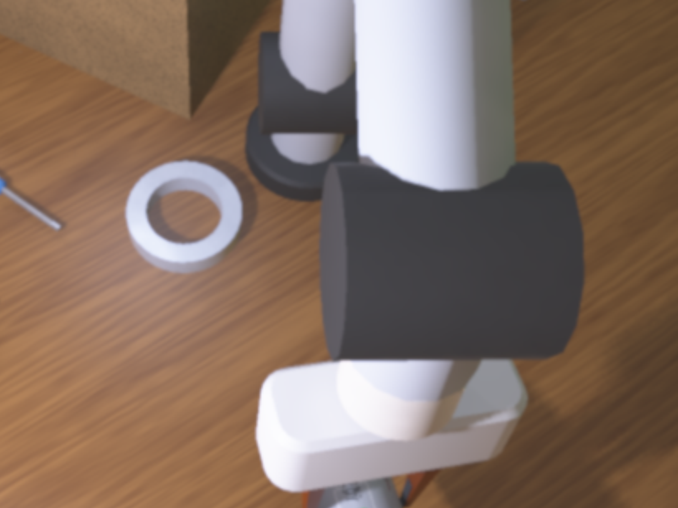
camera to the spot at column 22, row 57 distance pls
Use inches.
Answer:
39.7 in
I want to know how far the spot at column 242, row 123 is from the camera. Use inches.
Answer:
39.5 in
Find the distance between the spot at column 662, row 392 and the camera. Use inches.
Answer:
36.3 in
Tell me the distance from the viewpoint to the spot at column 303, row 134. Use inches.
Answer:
35.6 in
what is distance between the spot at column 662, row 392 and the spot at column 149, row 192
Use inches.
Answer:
20.5 in
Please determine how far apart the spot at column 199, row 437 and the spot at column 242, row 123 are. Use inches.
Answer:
13.6 in
